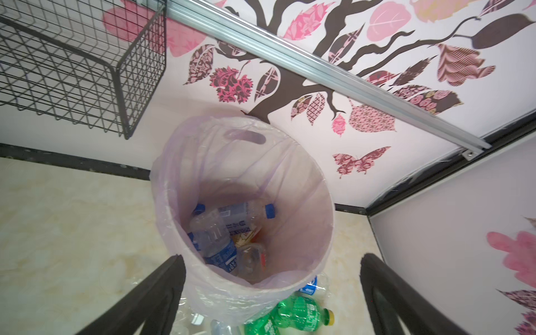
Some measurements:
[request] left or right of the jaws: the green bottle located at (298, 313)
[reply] right
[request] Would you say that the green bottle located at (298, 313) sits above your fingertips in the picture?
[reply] no
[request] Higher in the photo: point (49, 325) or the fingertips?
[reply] the fingertips
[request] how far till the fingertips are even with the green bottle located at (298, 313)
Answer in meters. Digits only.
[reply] 0.173
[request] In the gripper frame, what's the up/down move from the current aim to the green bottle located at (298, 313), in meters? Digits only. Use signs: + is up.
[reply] -0.397
